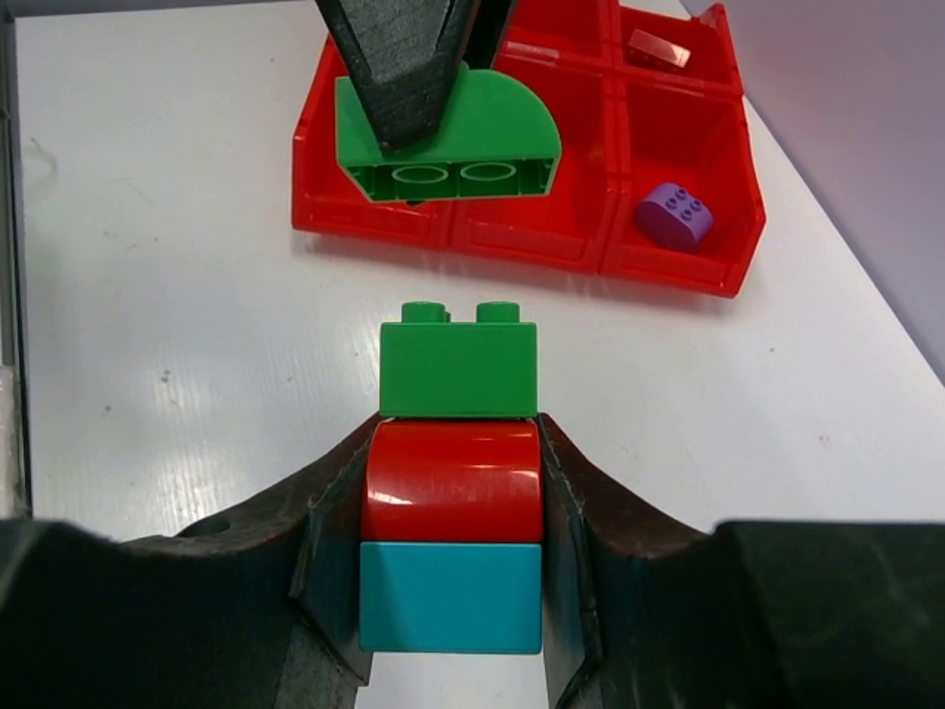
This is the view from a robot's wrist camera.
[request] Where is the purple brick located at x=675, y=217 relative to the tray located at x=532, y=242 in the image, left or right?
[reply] Right.
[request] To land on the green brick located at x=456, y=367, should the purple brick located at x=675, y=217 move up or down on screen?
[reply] Down.
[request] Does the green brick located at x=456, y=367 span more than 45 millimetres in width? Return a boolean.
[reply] False
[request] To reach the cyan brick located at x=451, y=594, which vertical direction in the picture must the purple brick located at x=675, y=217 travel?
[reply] Down.
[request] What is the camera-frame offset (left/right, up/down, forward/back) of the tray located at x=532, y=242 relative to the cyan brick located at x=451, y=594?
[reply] Right: 43 millimetres, then up: 126 millimetres, then forward: 355 millimetres.
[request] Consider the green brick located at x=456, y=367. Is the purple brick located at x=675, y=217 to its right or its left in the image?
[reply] Right.
